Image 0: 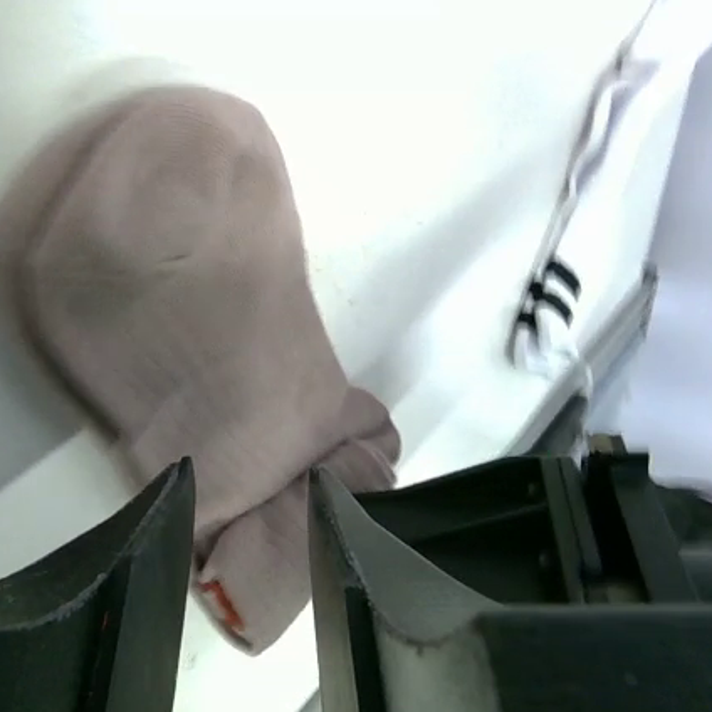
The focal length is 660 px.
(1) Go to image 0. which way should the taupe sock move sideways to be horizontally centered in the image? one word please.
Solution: Right.
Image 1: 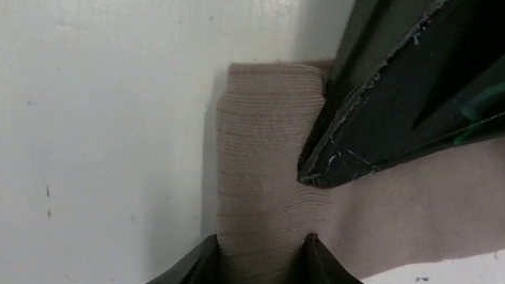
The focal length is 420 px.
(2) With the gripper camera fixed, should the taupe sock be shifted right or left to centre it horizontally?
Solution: Left.
